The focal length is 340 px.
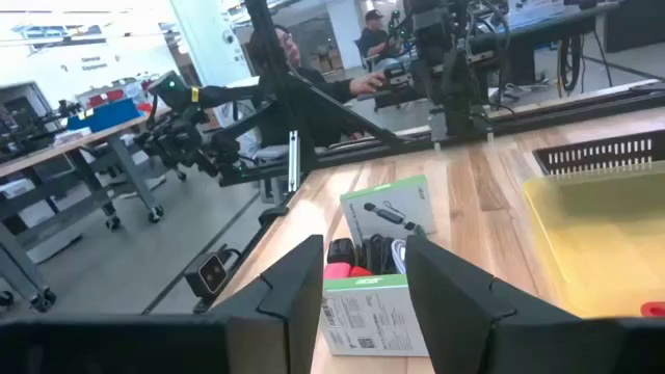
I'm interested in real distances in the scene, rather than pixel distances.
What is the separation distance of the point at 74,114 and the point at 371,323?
3.512 meters

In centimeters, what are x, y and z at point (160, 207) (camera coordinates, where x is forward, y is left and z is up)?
(338.1, 173.4, -18.2)

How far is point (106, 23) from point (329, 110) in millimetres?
4628

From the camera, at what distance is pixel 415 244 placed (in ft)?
0.322

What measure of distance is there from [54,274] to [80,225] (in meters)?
0.971

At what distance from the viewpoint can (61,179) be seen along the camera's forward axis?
2.974 metres

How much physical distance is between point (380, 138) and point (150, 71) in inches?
180.61

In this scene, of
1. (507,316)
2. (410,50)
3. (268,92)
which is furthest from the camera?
(268,92)

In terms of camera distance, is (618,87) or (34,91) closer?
(618,87)

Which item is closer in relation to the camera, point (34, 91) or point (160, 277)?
point (160, 277)

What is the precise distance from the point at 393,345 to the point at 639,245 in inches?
10.84

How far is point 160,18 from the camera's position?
4.346 metres

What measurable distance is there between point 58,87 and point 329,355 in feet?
16.049

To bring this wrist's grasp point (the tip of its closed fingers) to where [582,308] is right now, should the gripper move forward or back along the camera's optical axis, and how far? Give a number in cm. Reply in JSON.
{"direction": "forward", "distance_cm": 16.4}

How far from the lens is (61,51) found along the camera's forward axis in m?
3.834

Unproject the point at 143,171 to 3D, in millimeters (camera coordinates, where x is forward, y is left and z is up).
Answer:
(3829, 2156, 196)

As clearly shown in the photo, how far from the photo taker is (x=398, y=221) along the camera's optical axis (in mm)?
455

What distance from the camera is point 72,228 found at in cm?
351.0

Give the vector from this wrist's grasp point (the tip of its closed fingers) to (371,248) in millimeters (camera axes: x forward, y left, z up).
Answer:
(320, -38, -57)

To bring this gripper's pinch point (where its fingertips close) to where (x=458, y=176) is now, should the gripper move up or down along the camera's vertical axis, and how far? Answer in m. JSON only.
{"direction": "up", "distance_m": 0.041}

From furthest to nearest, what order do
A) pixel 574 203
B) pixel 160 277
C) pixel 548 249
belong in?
pixel 160 277, pixel 574 203, pixel 548 249

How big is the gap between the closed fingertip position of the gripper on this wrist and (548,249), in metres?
0.275

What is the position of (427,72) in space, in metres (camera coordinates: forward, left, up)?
(0.565, -0.159, 0.196)

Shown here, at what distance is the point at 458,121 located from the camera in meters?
0.712

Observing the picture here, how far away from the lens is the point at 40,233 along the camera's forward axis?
107.89 inches

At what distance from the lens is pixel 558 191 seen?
38.3cm

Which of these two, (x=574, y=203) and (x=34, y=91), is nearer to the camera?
(x=574, y=203)
